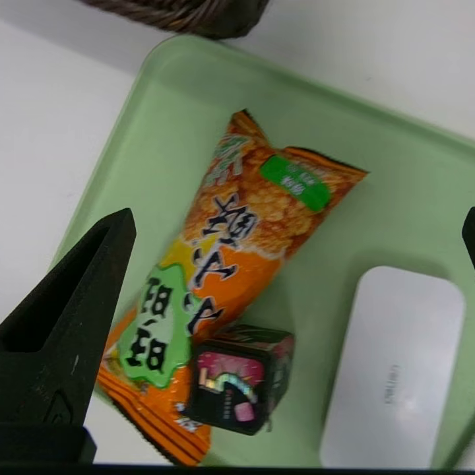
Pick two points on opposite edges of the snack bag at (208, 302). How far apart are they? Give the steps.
Actual span ≈ 20.2 cm
Endpoints: (137, 427), (297, 147)
Span in the image = √((297 − 137)² + (427 − 147)²) = 322 px
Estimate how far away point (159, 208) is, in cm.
31.9
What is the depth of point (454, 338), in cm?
23.8
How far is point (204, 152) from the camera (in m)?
0.313
